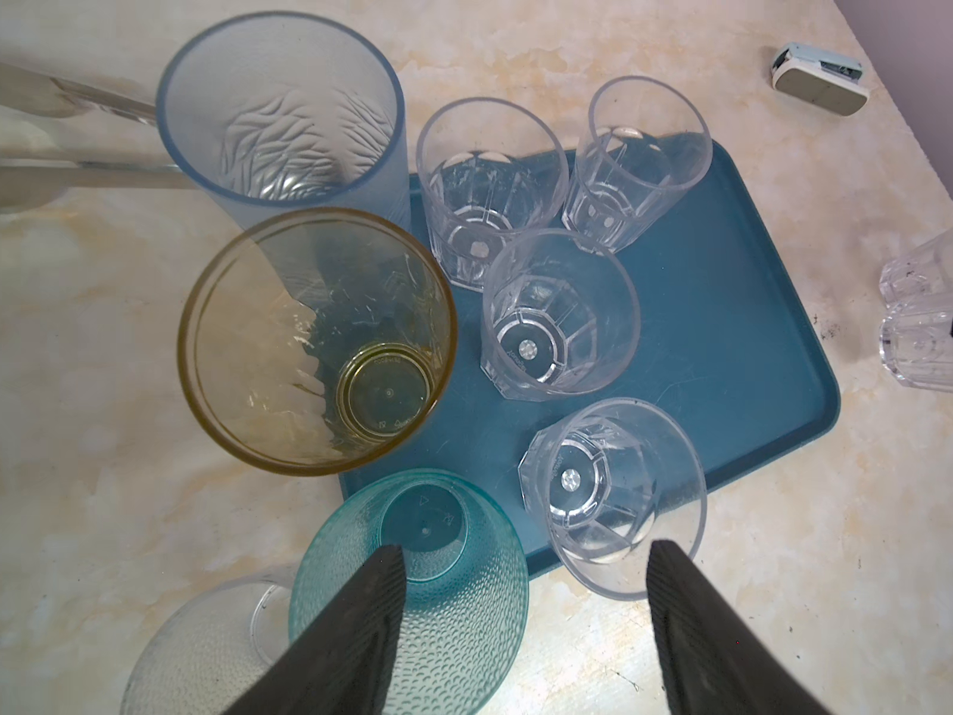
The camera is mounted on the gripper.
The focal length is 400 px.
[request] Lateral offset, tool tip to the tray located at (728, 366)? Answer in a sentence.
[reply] To be in line with the tray, the fingertips should slide 16.9 cm to the right.
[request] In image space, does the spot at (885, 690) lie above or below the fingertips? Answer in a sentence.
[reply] The spot at (885, 690) appears below the fingertips in the photo.
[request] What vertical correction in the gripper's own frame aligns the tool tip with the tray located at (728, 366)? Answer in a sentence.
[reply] In gripper coordinates, the vertical correction needed to align with the tray located at (728, 366) is 7.5 cm down.
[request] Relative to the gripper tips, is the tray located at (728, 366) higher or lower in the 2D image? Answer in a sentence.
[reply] In the 2D image, the tray located at (728, 366) appears higher than the gripper tips.
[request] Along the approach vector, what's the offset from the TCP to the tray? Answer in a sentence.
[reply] The approach-axis offset between the TCP and the tray is 22.0 cm.
